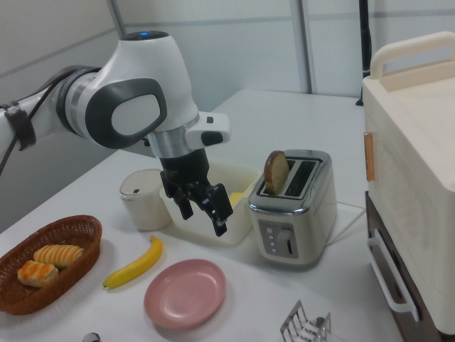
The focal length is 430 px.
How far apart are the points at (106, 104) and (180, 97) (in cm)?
11.4
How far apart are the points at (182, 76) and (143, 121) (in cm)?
9.1
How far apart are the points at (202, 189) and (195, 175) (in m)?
0.028
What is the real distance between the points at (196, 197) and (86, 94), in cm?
24.9
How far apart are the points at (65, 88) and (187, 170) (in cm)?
21.3
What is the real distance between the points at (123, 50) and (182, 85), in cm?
9.2
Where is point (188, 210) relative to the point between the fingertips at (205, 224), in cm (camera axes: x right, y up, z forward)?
-3.2, 2.3, 2.4
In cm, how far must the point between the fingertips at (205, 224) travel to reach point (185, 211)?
4.7
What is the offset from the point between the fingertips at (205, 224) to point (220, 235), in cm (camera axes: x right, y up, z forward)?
2.8, -1.3, -3.9
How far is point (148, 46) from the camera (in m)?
0.571
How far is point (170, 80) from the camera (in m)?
0.598
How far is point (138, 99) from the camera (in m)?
0.558
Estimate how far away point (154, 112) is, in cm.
58.1
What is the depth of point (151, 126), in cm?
59.0
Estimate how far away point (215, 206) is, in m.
0.691
